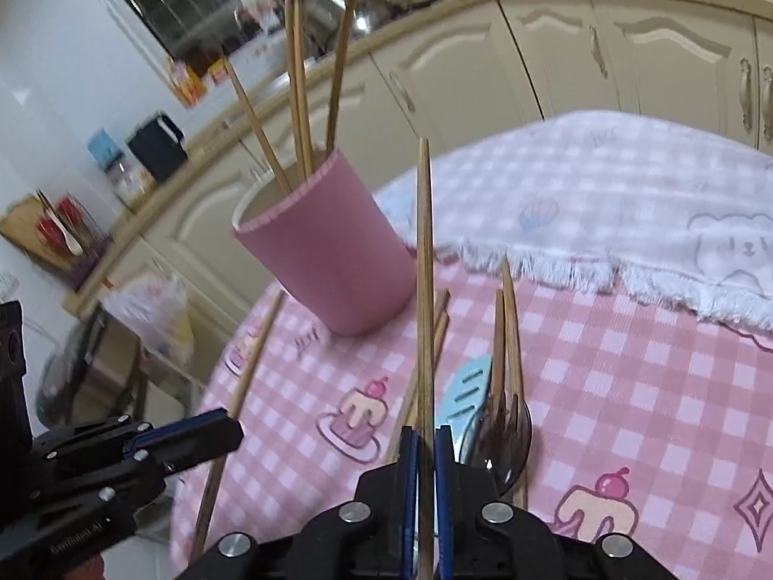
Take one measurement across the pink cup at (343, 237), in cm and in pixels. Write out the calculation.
Actual size ≈ 7.6 cm
Opposite edges: (280, 282), (380, 211)
Apparent size = √((380 − 280)² + (282 − 211)²) = 123 px
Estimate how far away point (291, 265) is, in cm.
21.3
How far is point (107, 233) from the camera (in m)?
1.090
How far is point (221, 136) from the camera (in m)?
0.856
